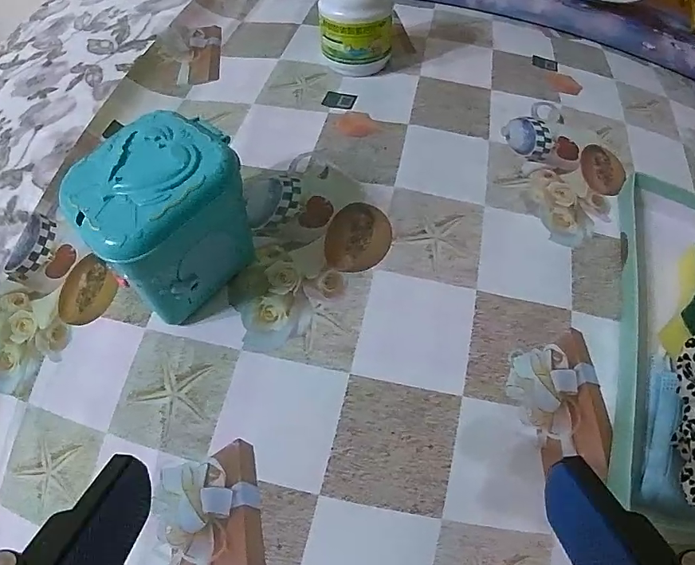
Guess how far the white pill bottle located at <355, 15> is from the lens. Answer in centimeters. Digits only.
33.0

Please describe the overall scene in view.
A table is covered with a checkered cloth printed with starfish, flowers and cups. A teal lidded container stands on the left, a white bottle with a yellow-green label stands at the back, and a pale green-rimmed container holding several items is partly visible on the right. Two dark gripper fingers appear at the lower corners.

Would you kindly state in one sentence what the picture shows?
The picture shows a robot gripper's view of a table with a patterned cloth, on which there are a teal lidded container, a white bottle and a partly visible container of assorted items.

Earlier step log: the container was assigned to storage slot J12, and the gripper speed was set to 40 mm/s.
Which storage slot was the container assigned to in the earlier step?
Slot J12

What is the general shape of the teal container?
Boxy, with rounded corners

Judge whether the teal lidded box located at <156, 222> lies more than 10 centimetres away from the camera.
Yes

